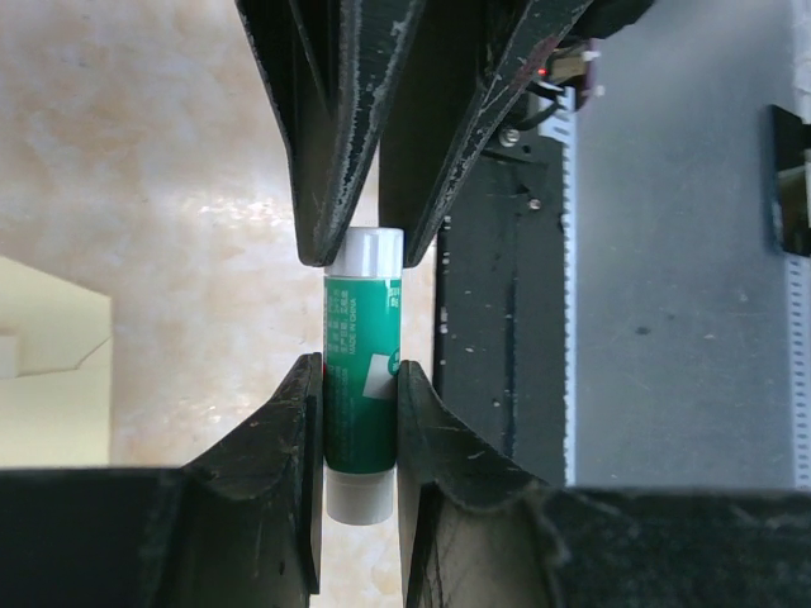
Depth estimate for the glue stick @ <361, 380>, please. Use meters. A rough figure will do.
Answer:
Roughly 0.13 m.
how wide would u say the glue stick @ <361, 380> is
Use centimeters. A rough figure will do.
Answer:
Just about 2 cm.
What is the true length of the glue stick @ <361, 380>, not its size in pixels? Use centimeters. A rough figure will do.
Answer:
around 7 cm
